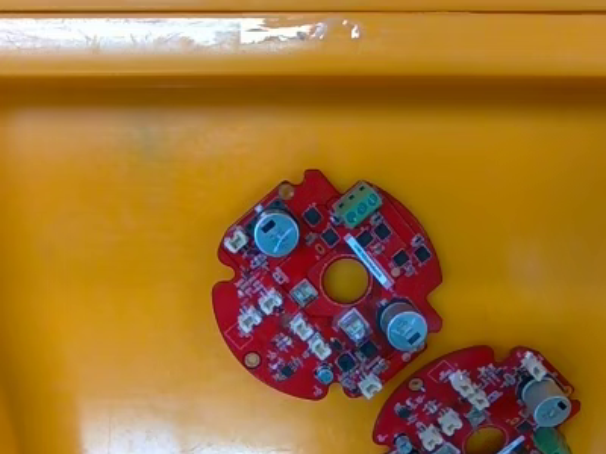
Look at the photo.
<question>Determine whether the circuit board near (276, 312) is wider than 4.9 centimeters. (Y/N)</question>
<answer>Y</answer>
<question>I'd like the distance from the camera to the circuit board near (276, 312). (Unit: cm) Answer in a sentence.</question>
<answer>Along the camera's viewing axis, the circuit board near (276, 312) is 23.8 centimeters out.</answer>
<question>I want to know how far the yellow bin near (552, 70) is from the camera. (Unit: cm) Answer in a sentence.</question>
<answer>Relative to the camera, the yellow bin near (552, 70) sits at a depth of 16.0 centimeters.</answer>
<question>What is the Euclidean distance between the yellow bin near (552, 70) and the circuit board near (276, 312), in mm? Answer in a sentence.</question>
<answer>Measured point to point, the yellow bin near (552, 70) and the circuit board near (276, 312) are 132 millimeters apart.</answer>
